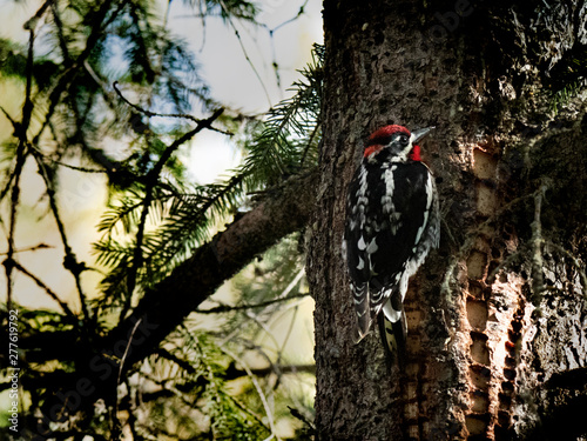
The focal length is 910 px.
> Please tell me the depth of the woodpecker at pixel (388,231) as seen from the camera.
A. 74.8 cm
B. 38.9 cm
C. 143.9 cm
A. 74.8 cm
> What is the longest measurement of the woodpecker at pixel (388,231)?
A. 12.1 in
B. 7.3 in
B. 7.3 in
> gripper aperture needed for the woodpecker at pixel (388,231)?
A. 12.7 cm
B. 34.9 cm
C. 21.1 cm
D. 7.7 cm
D. 7.7 cm
